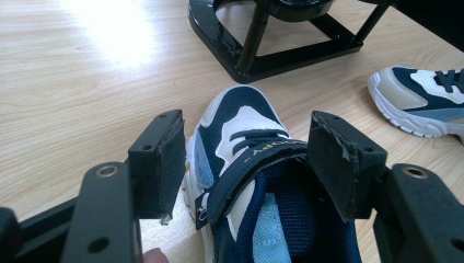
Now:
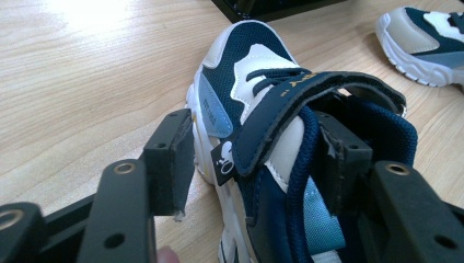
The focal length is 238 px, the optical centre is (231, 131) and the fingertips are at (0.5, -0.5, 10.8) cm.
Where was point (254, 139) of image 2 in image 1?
[221, 195]
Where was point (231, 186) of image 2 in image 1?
[208, 231]
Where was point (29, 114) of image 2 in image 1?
[59, 159]
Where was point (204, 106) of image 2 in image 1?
[196, 159]
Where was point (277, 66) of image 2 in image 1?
[259, 127]
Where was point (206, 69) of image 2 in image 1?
[201, 127]
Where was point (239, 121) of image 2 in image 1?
[218, 175]
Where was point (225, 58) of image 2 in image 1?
[217, 119]
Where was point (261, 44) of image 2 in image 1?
[248, 106]
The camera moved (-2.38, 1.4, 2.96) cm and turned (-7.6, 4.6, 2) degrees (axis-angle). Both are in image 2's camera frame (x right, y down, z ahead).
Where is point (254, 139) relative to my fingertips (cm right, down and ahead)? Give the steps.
In image 1: (221, 195)
Lens distortion: small
Without the rotation = (221, 195) rotated by (7.6, -4.6, -2) degrees = (204, 163)
Shift in x = 204 - 254 = -50 px
Pixels from centre = 204 - 231 = -27 px
Depth = (focal length * move right - pixels from centre * move ahead) / shift = (238 * (-2.38) - (-27) * 2.96) / (-50) = (-566.44 - (-79.92)) / (-50) = -486.52 / (-50) = 9.7 cm
Right of the camera = (x - centre x) * depth / focal length = (254 - 231) * 9.7 / 238 = 0.9 cm
Down from the camera = (y - centre y) * depth / focal length = (139 - 131) * 9.7 / 238 = 0.3 cm
From the fingertips = (right, down, depth) - fingertips = (0.9, 0.3, 9.7) - (0.5, -0.5, 10.8) = (0.4, 0.8, -1.1) cm
Between the fingers? yes
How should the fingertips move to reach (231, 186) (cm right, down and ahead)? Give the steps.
In image 1: (208, 231)
Lens distortion: small
Without the rotation = (208, 231) rotated by (7.6, -4.6, -2) degrees = (193, 197)
Shift in x = 193 - 231 = -38 px
Pixels from centre = 193 - 231 = -38 px
Depth = (focal length * move right - pixels from centre * move ahead) / shift = (238 * (-2.38) - (-38) * 2.96) / (-38) = (-566.44 - (-112.48)) / (-38) = -453.96 / (-38) = 11.9 cm
Right of the camera = (x - centre x) * depth / focal length = (231 - 231) * 11.9 / 238 = 0.0 cm
Down from the camera = (y - centre y) * depth / focal length = (186 - 131) * 11.9 / 238 = 2.8 cm
From the fingertips = (right, down, depth) - fingertips = (0.0, 2.8, 11.9) - (0.5, -0.5, 10.8) = (-0.5, 3.3, 1.1) cm
Between the fingers? no
